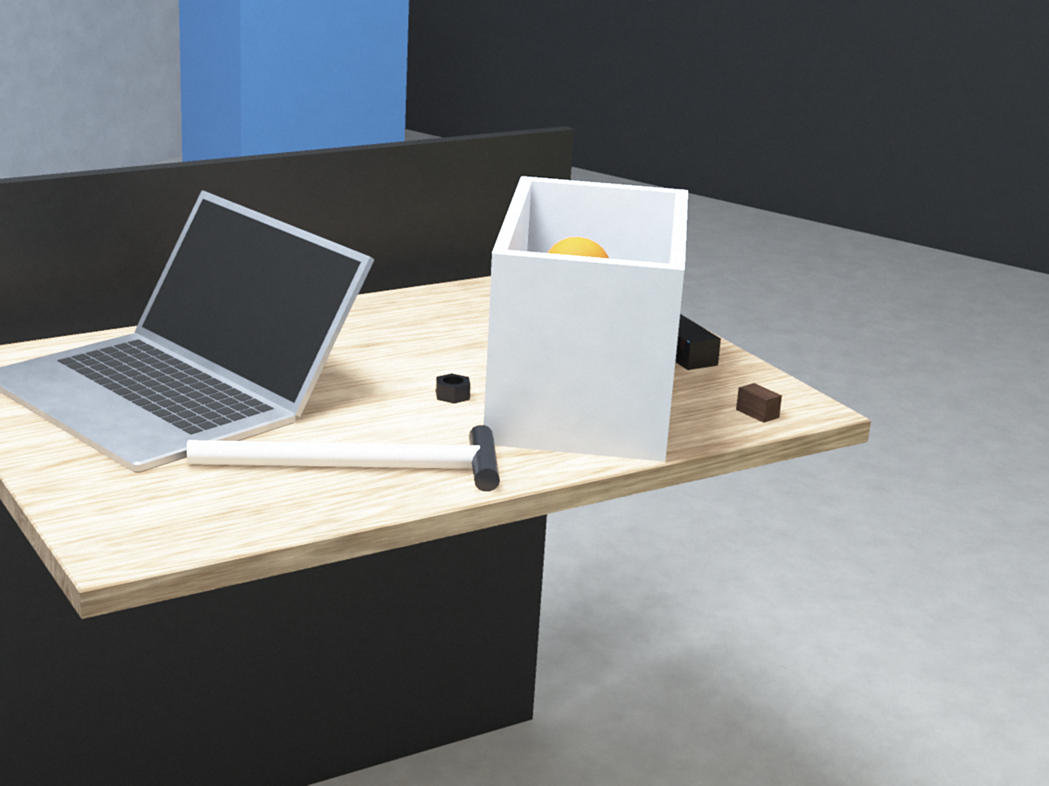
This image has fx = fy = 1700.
Is the distance from the camera to the hammer at column 358, row 455 smaller than the distance from the camera to the surface at column 204, row 676?
=> yes
How far back from the lens is the block at column 759, row 403?
=> 1.96 meters
Which of the nut at column 453, row 388 or the surface at column 805, row 306 is the shorter distance from the camera?
=> the nut at column 453, row 388
When you look at this photo, can you tell me which of the two, the laptop at column 204, row 342 or the surface at column 614, row 564, is positioned farther away from the camera that took it?
=> the surface at column 614, row 564
Let me know the depth of the surface at column 712, row 366.
=> 2.11 meters
How much is the distance from the block at column 759, row 403 to the laptop at column 204, row 342?
=> 0.65 meters
I'd like the distance from the camera to the surface at column 130, row 388.
=> 1.91 meters
Camera distance of the surface at column 481, row 348?
=> 2.13 meters
